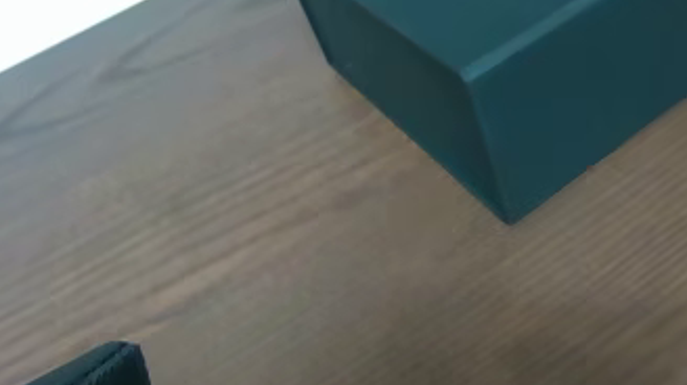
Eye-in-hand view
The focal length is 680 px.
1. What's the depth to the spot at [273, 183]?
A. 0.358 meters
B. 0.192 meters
A
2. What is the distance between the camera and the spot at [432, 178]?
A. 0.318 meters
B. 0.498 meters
A
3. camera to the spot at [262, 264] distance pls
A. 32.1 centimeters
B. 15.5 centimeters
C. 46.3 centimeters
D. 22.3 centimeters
A
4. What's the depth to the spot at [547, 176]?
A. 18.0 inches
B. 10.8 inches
B
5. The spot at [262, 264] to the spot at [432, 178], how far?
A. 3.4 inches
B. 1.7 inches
A
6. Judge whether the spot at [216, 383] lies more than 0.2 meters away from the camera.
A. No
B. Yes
B
